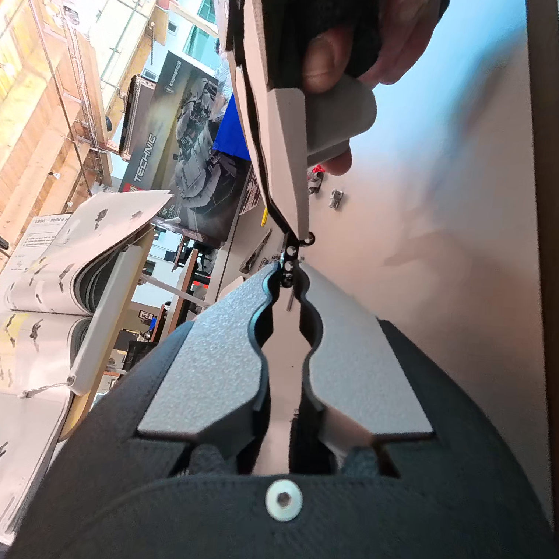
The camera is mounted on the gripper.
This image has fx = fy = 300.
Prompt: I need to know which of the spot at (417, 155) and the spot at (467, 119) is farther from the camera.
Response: spot at (417, 155)

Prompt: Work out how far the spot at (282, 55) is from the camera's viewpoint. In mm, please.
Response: 122

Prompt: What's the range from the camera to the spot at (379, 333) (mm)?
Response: 88

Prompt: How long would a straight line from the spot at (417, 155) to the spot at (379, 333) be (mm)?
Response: 146

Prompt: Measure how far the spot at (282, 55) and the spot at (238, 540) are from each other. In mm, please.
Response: 150

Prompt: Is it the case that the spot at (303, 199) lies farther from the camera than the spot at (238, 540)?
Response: yes

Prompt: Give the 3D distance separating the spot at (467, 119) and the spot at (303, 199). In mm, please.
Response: 100

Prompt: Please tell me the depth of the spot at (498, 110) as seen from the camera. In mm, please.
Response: 142

